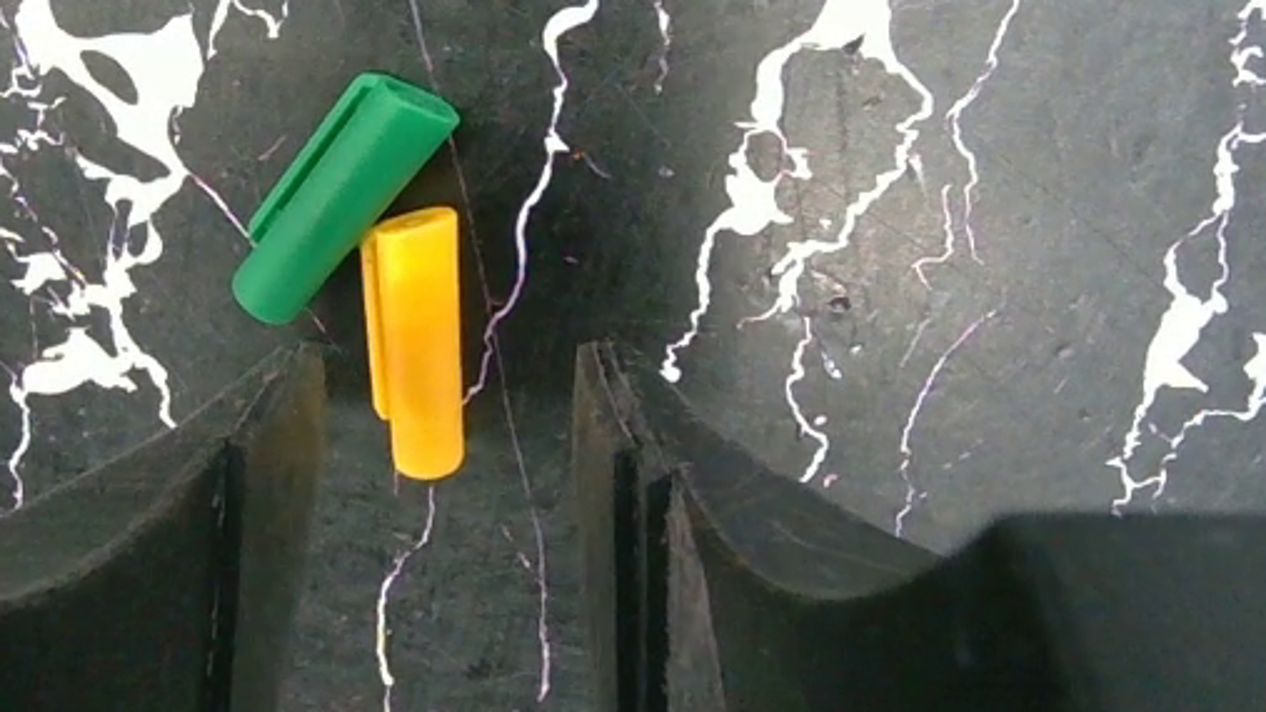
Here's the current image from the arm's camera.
The camera is staying still. Which way should the yellow cap seen at (413, 243) move so it's centred from side to side in the photo? Format: JSON
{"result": "right"}

In this wrist photo, which way must the green pen cap seen at (390, 123) be shifted sideways to sit at the horizontal centre? Format: JSON
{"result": "right"}

Quick one: the yellow cap seen at (413, 243) narrower than 3 cm? Format: JSON
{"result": true}

Does the green pen cap seen at (390, 123) have a width above 3.5 cm? Format: JSON
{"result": false}

In the image, should the green pen cap seen at (390, 123) move up or down to reach the yellow cap seen at (413, 243)? Format: JSON
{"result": "down"}

